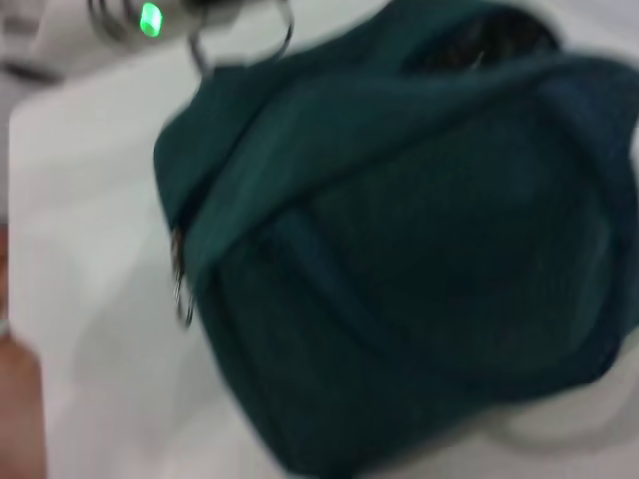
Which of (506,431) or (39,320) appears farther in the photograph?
(39,320)

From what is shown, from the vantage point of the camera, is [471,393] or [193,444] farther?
[193,444]

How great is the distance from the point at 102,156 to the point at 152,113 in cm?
8.4

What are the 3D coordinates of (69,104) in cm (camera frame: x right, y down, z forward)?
(-32.0, -17.1, 75.9)

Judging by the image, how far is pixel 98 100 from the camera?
2.473 ft

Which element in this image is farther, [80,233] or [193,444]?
[80,233]

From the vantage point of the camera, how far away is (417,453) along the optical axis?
343mm

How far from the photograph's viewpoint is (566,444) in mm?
329

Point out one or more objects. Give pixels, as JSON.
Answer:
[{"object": "bag", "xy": [419, 249]}]

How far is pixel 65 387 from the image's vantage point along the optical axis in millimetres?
436

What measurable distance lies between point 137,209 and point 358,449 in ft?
1.154

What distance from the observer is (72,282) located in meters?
0.514

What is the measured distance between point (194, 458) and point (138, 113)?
1.506 ft

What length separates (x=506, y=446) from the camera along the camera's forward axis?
13.23 inches

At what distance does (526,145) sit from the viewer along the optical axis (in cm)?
24.0

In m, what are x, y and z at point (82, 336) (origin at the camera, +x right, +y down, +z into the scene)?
(-0.187, 0.073, 0.467)

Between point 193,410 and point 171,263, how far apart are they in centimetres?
14.6

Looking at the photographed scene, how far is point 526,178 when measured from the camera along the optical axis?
0.241 metres
